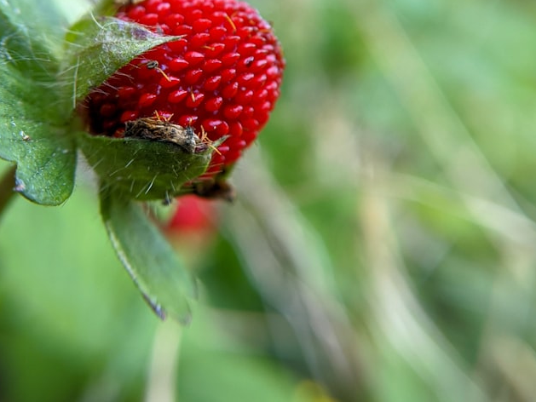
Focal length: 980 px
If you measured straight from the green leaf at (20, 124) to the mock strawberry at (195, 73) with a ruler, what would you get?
1.0 cm
